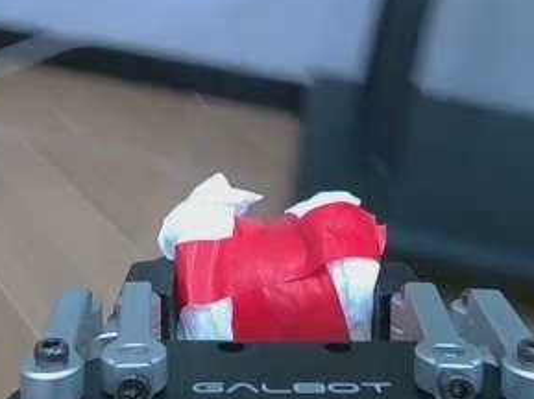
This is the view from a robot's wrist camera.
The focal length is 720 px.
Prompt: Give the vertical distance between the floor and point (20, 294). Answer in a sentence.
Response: Measured up from the floor, point (20, 294) is at 0.0 cm.

